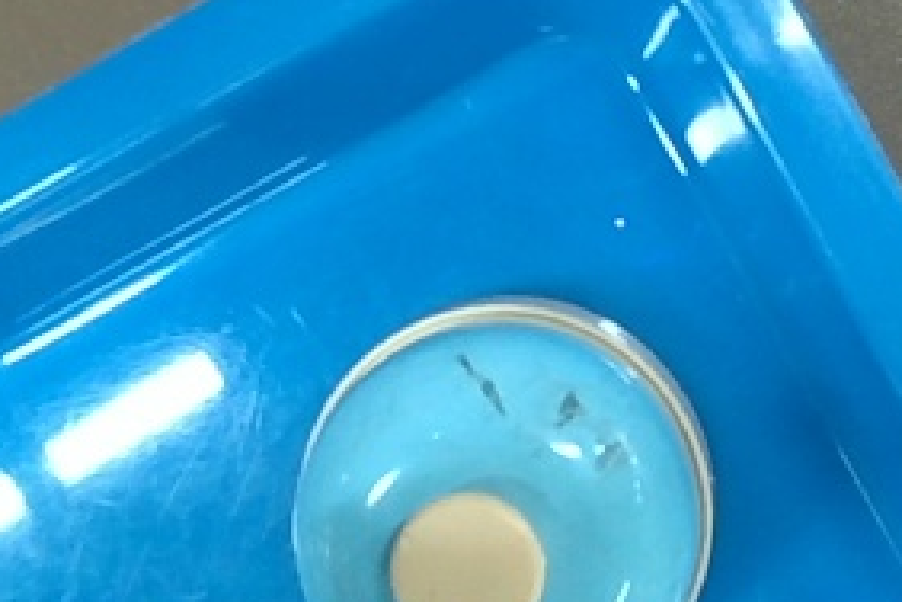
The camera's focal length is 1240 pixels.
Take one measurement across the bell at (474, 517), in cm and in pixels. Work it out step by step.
Physical span ≈ 6.1 cm
Edge pixels: (295, 517), (711, 517)
Span in pixels = 711 - 295 = 416 px
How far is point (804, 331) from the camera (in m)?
0.193
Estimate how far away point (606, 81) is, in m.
0.203
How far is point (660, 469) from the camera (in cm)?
17.6
